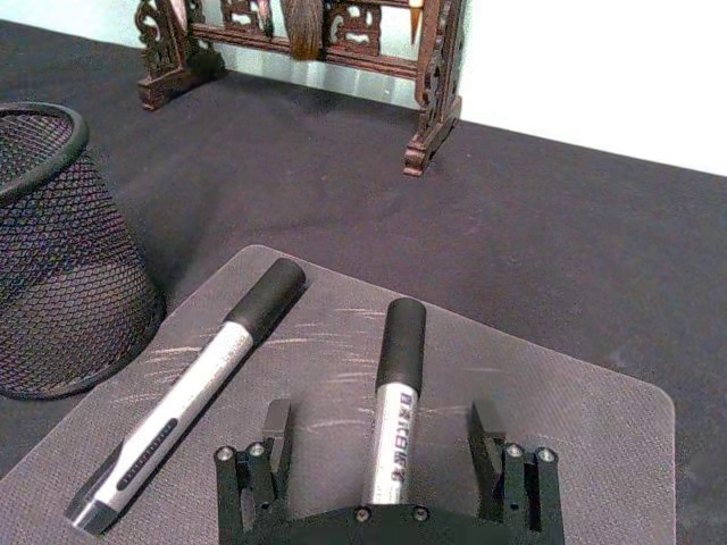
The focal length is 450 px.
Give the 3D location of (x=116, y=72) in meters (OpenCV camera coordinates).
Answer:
(-0.254, -0.209, 0.461)

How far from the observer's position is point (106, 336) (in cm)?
19.1

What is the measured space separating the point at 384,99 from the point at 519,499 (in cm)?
36.0

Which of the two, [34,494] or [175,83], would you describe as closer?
[34,494]

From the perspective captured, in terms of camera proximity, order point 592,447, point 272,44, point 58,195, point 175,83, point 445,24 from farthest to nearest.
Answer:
point 175,83
point 272,44
point 445,24
point 592,447
point 58,195

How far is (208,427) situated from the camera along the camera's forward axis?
18.3 cm

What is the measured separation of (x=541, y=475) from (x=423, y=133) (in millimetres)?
244

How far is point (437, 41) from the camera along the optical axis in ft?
0.93

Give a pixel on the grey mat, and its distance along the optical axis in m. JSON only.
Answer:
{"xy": [579, 410], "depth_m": 0.189}

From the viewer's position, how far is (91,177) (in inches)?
6.80

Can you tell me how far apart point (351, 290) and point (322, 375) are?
0.178 ft

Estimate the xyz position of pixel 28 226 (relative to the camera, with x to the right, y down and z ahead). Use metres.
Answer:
(-0.112, -0.016, 0.150)

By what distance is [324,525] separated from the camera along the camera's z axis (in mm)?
104

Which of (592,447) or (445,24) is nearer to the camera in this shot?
(592,447)

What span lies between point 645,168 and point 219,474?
0.35m

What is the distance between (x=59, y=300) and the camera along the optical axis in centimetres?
16.9

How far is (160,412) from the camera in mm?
170

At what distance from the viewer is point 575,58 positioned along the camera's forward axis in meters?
0.32
